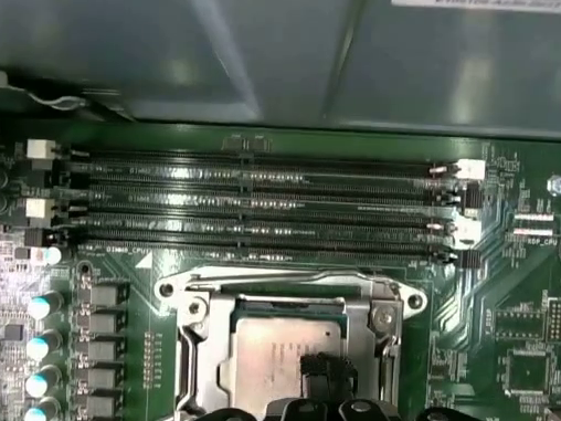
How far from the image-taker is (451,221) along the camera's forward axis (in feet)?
0.52

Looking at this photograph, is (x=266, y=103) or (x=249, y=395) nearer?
(x=266, y=103)

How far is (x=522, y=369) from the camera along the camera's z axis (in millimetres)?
163

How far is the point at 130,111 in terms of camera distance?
0.16 metres

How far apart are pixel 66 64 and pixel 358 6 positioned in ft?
0.28

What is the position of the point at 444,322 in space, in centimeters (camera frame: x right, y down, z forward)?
(6.3, 4.3, 16.4)

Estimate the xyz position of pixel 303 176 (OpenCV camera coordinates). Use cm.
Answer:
(0.9, -1.3, 16.3)

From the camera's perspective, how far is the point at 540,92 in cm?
10.4

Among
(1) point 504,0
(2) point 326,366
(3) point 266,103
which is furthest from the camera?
(2) point 326,366

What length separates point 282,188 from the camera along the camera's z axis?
6.43 inches

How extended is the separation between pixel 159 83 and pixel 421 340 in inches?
5.11

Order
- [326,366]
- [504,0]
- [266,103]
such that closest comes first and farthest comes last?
[504,0]
[266,103]
[326,366]

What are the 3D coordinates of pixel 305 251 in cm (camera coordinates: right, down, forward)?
(0.9, 1.5, 16.4)

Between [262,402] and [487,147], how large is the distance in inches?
5.00

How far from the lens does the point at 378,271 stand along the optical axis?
0.16m

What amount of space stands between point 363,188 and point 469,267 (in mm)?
49

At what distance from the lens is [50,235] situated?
15.5cm

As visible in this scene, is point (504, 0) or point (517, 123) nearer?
point (504, 0)

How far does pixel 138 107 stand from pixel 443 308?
0.14m

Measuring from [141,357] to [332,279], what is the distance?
0.08 m

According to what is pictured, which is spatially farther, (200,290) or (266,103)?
(200,290)

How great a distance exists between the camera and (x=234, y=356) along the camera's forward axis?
0.16 meters

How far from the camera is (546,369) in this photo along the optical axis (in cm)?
16.3
